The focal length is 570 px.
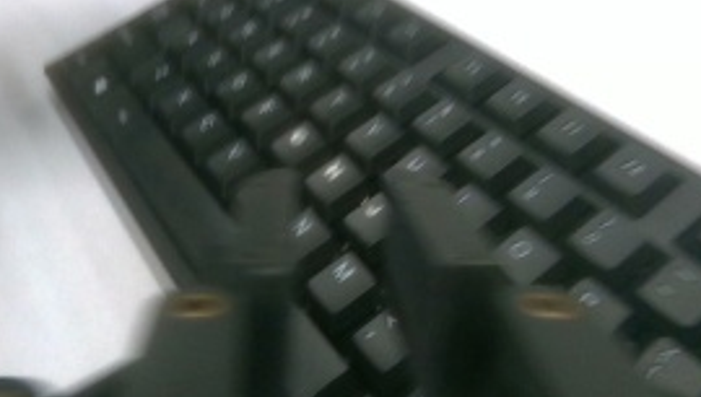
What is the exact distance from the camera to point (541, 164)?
16.2cm

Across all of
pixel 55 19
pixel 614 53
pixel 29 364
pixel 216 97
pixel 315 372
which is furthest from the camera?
pixel 55 19

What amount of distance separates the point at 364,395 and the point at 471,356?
0.060 metres

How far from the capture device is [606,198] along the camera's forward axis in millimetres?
156

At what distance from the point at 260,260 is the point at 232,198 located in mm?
97

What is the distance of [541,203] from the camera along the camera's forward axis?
0.503 feet

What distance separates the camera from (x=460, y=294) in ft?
0.245

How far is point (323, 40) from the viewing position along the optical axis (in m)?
0.205

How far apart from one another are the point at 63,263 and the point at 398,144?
118mm

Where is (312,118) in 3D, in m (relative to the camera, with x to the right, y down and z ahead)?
(-0.013, -0.027, 0.185)

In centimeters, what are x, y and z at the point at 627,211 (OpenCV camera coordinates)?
(7.0, 0.3, 15.3)

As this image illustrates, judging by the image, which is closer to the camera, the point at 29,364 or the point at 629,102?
the point at 29,364

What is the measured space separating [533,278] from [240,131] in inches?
4.07

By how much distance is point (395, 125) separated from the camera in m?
0.177

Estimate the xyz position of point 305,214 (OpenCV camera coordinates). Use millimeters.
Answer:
(-13, 4, 161)

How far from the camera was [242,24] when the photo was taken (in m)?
0.218

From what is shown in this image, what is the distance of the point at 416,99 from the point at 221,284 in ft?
0.401

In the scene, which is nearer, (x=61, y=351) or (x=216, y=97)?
(x=61, y=351)

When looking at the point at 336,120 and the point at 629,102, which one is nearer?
the point at 336,120

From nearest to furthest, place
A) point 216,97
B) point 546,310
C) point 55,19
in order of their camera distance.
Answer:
point 546,310, point 216,97, point 55,19

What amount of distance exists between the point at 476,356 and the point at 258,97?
13.7cm

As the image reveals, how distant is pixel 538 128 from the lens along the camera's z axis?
0.171 meters

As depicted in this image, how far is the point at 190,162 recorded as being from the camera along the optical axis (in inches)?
7.32
